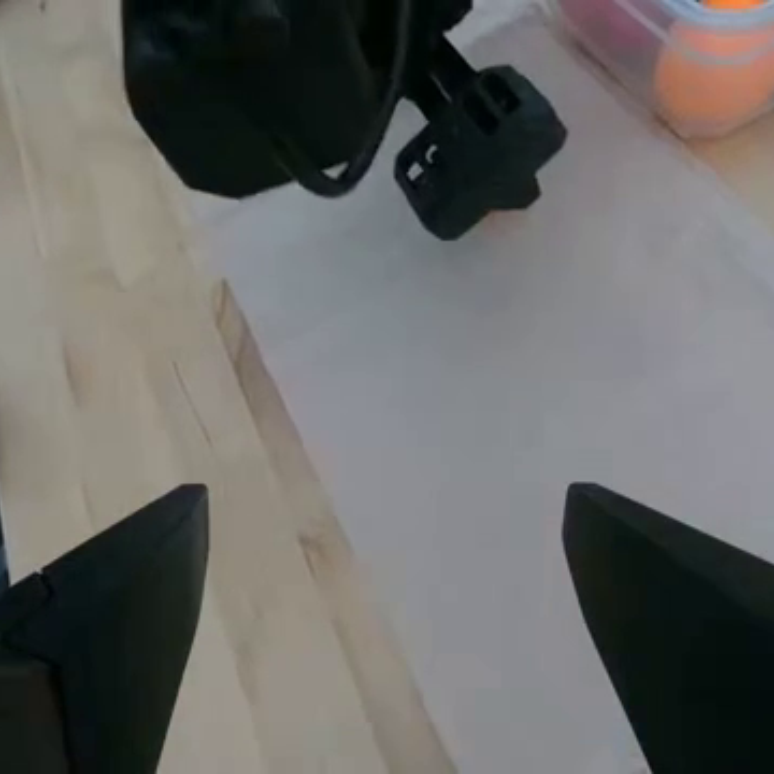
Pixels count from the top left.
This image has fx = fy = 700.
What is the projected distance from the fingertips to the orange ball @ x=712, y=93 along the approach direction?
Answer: 24.6 centimeters
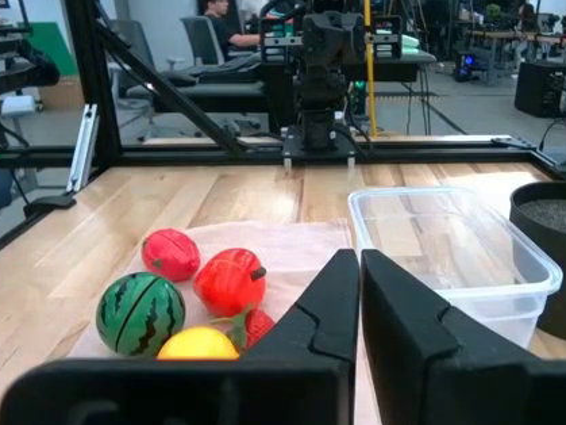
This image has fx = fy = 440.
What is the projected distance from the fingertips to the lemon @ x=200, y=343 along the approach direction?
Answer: 13.6 centimeters
